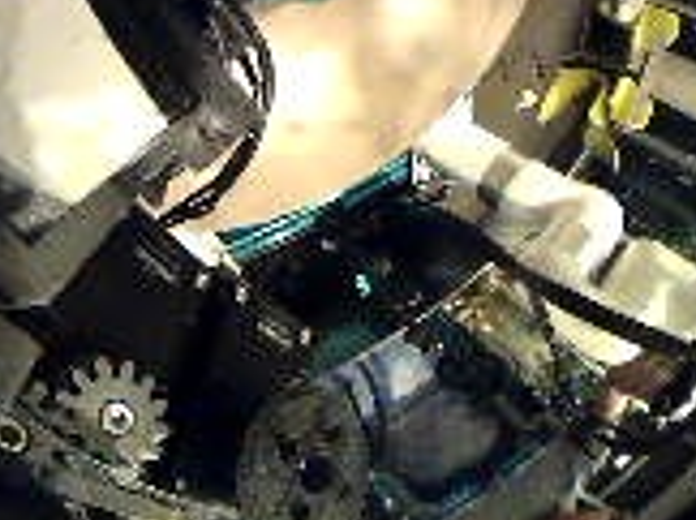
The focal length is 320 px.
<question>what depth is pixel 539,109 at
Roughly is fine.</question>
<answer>about 236 centimeters</answer>
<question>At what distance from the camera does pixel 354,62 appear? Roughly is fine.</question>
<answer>about 26 centimeters</answer>
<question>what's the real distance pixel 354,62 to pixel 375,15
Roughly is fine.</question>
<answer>about 5 centimeters</answer>
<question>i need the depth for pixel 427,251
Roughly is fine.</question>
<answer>about 56 centimeters</answer>
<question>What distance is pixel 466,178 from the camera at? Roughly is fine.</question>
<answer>about 49 centimeters</answer>
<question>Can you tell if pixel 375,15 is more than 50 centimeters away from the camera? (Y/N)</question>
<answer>N</answer>
